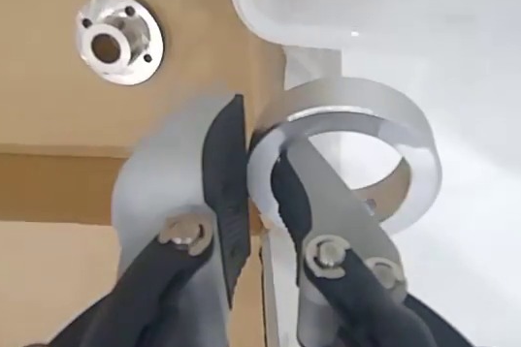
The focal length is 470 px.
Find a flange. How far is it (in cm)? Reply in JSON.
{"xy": [120, 39], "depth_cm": 26.4}
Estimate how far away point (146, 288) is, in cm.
8.4
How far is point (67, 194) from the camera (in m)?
0.298
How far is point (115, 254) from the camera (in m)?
0.292
